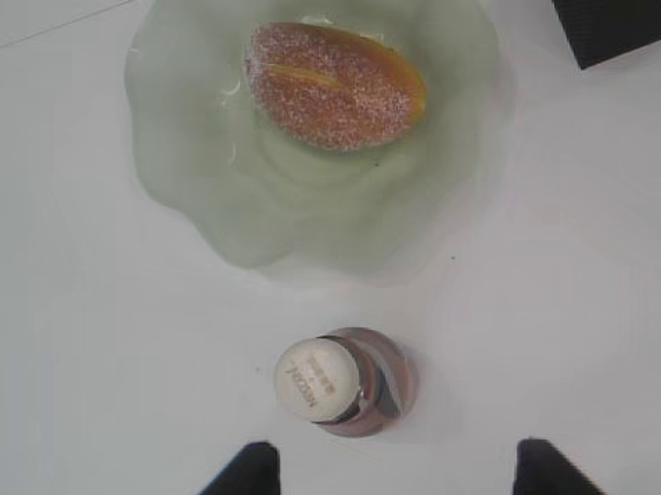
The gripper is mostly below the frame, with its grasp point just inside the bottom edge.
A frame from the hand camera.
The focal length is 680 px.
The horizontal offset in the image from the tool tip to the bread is 3 centimeters to the left.
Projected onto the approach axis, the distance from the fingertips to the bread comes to 30 centimeters.
